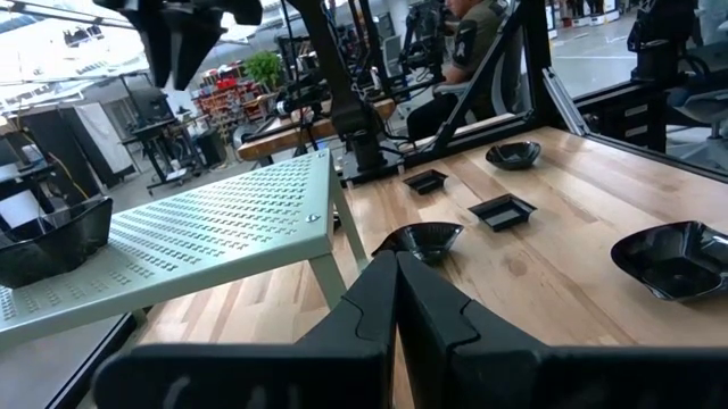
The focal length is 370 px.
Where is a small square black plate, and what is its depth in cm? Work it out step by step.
Position in the image: (425, 182)
Endpoints: (411, 188), (444, 175)
Apparent size = √((444 - 411)² + (188 - 175)²) = 35 px
Real size ≈ 6.8 cm
Depth = focal length × real size / apparent size = 370 × 6.8 / 35 = 71.9 cm
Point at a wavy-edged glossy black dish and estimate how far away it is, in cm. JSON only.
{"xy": [51, 243], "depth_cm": 32.0}
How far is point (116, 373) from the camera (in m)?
0.034
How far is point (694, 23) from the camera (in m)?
0.695
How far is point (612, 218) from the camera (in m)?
0.427
